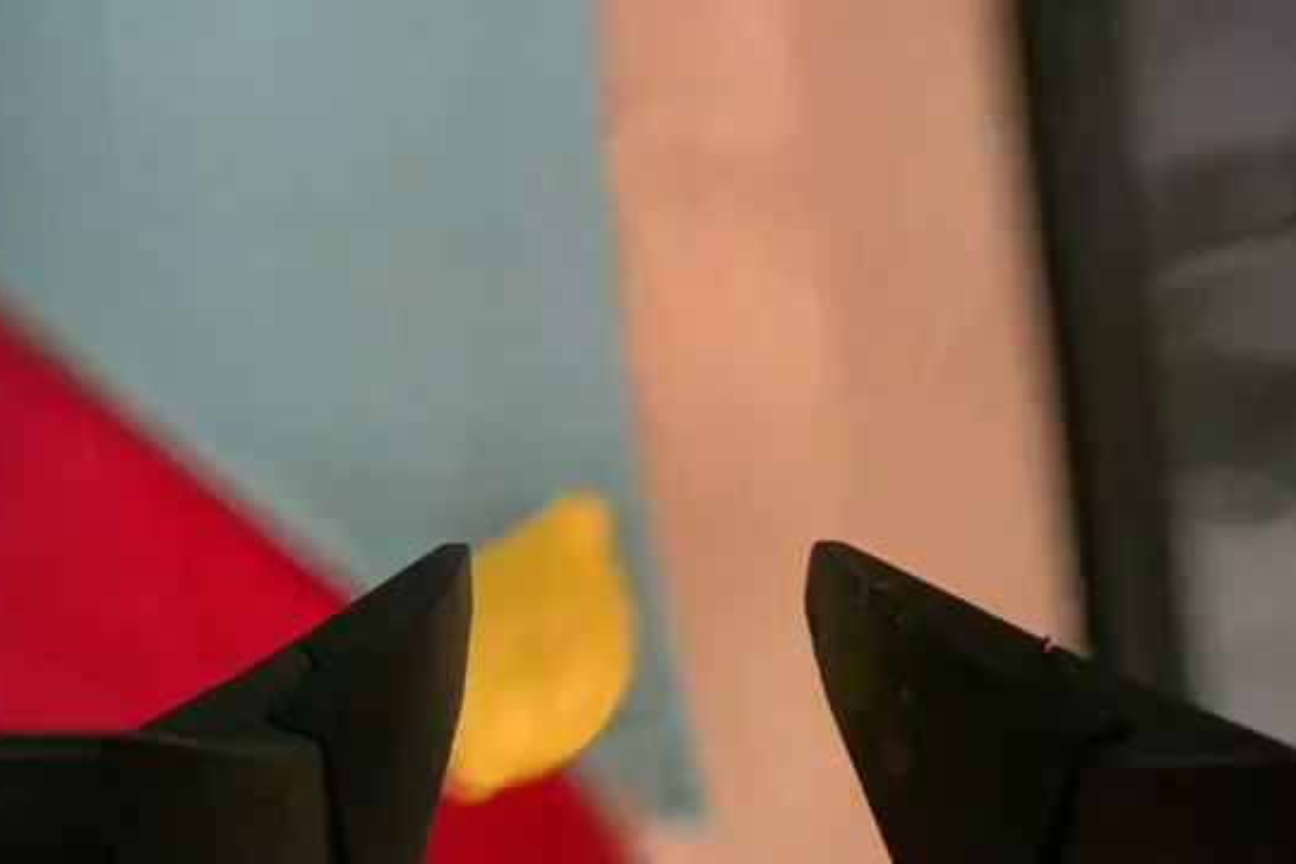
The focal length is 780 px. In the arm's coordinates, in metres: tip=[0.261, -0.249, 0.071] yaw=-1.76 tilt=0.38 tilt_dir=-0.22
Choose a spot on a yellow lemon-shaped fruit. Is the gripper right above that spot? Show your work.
Yellow lemon-shaped fruit: pixel (536, 649)
Going straight down, the gripper lands at: (596, 542)
Gap right in the picture: about -0.013 m
Gap up in the picture: about -0.020 m
Picture right, in the arm's axes = (cos(yaw), sin(yaw)) = (cos(-1.76), sin(-1.76)) = (-0.188, -0.982)
Picture up, in the arm's axes = (-sin(yaw), cos(yaw)) = (0.982, -0.188)
Move = gap right * picture right + gap up * picture up = -0.013 * (-0.188, -0.982) + (-0.020) * (0.982, -0.188) = (-0.017, 0.017) m
Target = tip + move = (0.261, -0.249) + (-0.017, 0.017) = (0.244, -0.232) m
Length of the move = sqrt((-0.017)^2 + 0.017^2) = 0.024 m
Lined up (within 0.02 m)? 0.024 >= 0.02, so no
